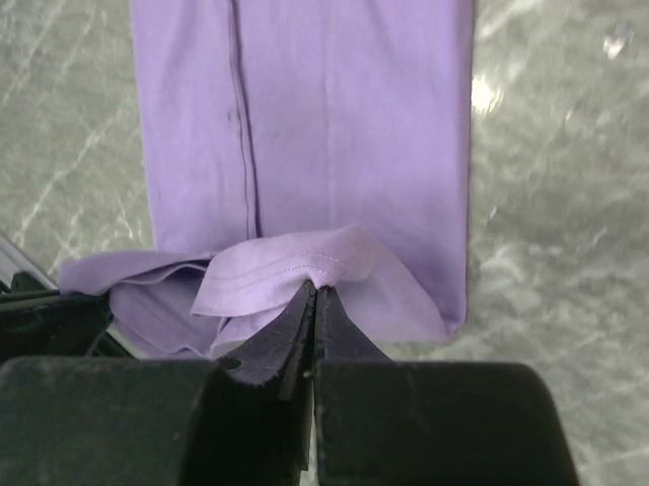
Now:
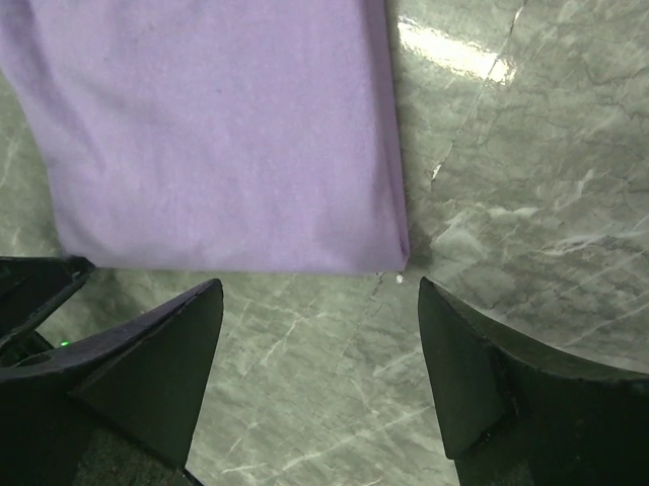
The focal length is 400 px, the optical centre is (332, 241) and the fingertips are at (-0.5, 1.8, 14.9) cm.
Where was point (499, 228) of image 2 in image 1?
[534, 260]
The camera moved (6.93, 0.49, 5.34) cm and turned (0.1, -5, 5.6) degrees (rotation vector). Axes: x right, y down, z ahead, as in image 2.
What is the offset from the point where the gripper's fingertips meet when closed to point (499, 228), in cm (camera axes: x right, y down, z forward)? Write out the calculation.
In image 1: (534, 260)
Lens distortion: small
Corrected for the turn = (534, 260) rotated by (-0.1, 5, -5.6) degrees = (581, 239)
Shift in x = 581 - 499 = 82 px
Pixels from centre = 581 - 332 = 249 px
Depth = (focal length * move right - pixels from centre * move ahead) / shift = (400 * 6.93 - 249 * 5.34) / 82 = (2772 - 1329.66) / 82 = 1442.34 / 82 = 17.6 cm
Right of the camera = (x - centre x) * depth / focal length = (499 - 332) * 17.6 / 400 = 7.3 cm
Down from the camera = (y - centre y) * depth / focal length = (228 - 241) * 17.6 / 400 = -0.6 cm
Offset = (right, down, depth) - fingertips = (7.3, -0.6, 17.6) - (-0.5, 1.8, 14.9) = (7.8, -2.4, 2.7) cm
Would the fingertips close on that exact spot? no
